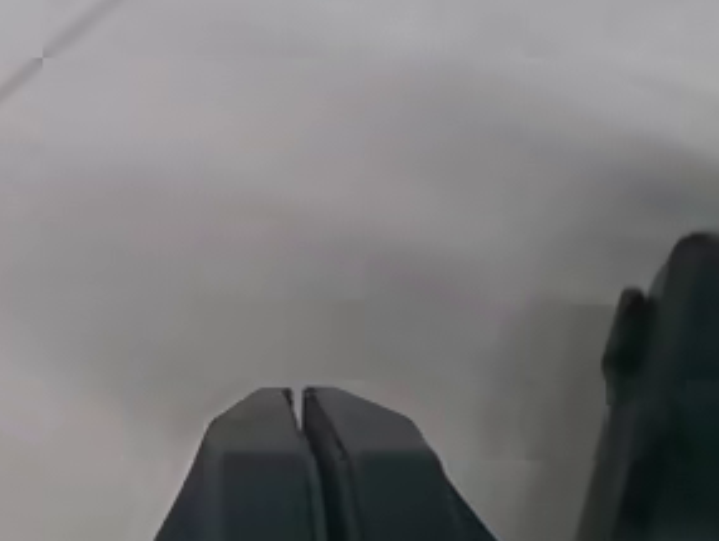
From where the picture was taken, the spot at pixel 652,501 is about 0.20 metres away.
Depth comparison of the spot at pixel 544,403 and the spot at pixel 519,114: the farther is the spot at pixel 519,114.
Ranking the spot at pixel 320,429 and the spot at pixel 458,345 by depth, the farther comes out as the spot at pixel 458,345.
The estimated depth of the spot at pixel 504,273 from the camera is 0.26 metres.
